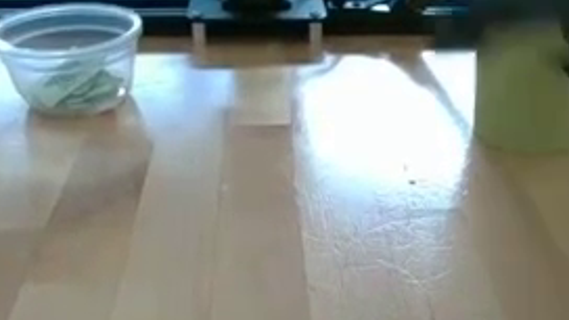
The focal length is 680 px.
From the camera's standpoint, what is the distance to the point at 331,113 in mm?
518

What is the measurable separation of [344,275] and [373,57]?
0.32 metres

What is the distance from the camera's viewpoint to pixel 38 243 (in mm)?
370

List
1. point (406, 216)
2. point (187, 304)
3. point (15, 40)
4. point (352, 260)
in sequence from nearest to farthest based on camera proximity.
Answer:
point (187, 304) < point (352, 260) < point (406, 216) < point (15, 40)

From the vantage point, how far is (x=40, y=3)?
2.323 ft

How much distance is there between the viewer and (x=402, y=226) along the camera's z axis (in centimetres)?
38.1

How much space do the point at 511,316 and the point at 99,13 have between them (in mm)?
400

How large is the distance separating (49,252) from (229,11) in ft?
1.18

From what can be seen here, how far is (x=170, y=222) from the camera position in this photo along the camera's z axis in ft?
1.27

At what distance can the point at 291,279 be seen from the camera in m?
0.34

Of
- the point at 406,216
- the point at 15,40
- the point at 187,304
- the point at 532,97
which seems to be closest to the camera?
the point at 187,304

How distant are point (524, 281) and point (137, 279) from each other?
0.20 meters

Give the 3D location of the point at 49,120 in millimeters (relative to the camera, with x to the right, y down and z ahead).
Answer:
(-167, -27, 507)

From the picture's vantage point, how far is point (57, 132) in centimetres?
48.9

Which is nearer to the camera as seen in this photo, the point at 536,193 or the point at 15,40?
the point at 536,193

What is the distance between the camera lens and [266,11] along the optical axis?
665 millimetres

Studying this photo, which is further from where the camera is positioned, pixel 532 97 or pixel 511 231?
pixel 532 97

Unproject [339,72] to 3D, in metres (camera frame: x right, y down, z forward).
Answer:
(0.049, -0.074, 0.591)

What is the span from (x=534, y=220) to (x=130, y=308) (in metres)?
0.23

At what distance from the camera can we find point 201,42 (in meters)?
0.65

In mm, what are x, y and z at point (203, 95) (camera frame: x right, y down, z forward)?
(-62, -49, 545)

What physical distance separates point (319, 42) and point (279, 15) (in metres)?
0.04

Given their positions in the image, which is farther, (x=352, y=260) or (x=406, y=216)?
(x=406, y=216)
